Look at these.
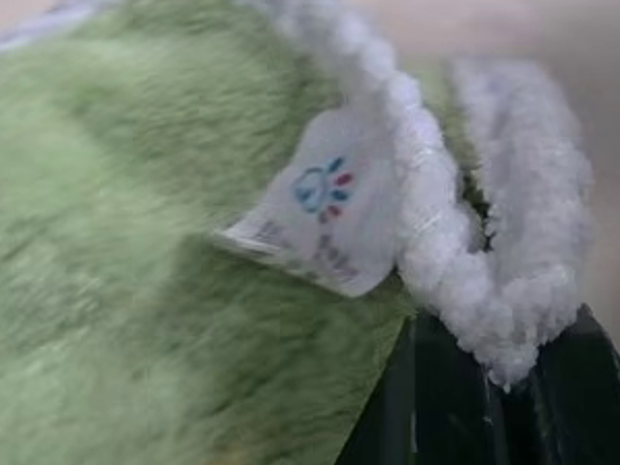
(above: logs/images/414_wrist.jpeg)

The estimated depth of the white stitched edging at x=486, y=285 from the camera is 7.9 cm.
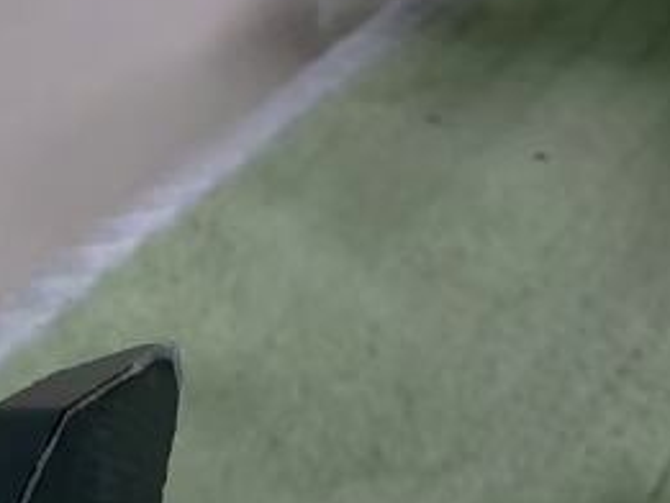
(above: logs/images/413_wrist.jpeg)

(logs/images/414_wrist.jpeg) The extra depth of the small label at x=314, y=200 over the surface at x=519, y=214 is 2.6 cm.
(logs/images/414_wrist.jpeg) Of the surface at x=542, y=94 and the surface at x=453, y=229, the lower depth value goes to the surface at x=453, y=229.
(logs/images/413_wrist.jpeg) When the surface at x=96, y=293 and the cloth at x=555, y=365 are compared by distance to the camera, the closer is the cloth at x=555, y=365.
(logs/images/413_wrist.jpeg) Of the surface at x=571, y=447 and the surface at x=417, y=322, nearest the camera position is the surface at x=571, y=447.
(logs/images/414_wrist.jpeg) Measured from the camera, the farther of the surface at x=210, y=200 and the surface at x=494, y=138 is the surface at x=210, y=200.
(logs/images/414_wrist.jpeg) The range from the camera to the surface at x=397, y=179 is 10.1 cm.
